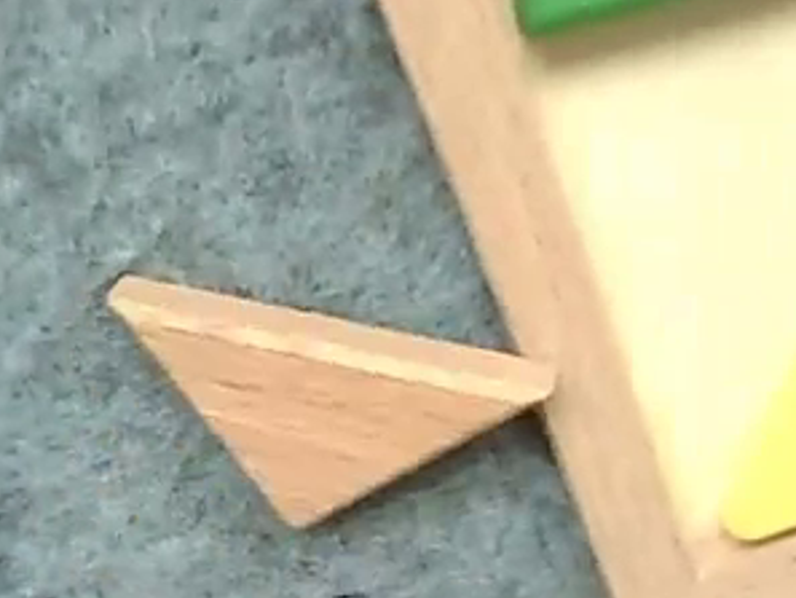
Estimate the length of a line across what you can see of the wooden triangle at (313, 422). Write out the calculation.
True span ≈ 2.5 cm
Edges: (292, 523), (336, 316)
Span in the image = sqrt((336 - 292)^2 + (523 - 316)^2) = 212 px
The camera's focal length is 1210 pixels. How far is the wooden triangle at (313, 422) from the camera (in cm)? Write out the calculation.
Depth = focal length * true span / span in the image = 1210 * 2.5 / 212 = 14.3 cm
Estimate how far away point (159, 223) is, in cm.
13.6
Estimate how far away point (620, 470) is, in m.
0.135
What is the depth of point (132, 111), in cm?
13.2
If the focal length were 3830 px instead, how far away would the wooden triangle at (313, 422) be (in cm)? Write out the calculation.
Depth = focal length * true span / span in the image = 3830 * 2.5 / 212 = 45.2 cm
